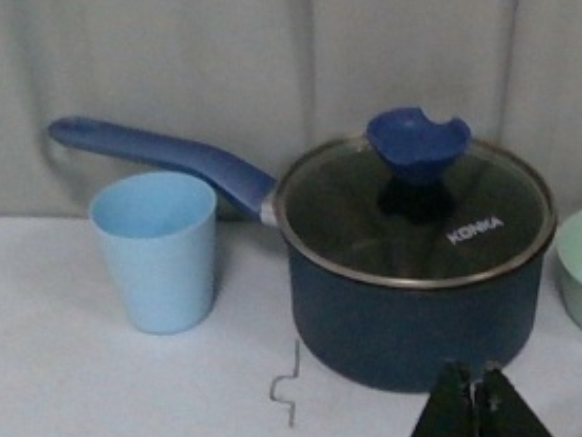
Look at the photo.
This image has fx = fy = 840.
The actual distance between the spot at pixel column 176, row 212 and the spot at pixel column 36, row 427 is close to 0.156 meters.
In camera coordinates, the spot at pixel column 176, row 212 has a depth of 0.567 meters.
Looking through the camera, the spot at pixel column 540, row 313 is about 0.558 meters away.
In this image, the depth of the spot at pixel column 435, row 11 is roughly 0.517 meters.
Along the camera's viewing axis, the spot at pixel column 230, row 55 is 0.553 meters out.
The scene depth at the spot at pixel column 36, row 427 is 0.501 meters.
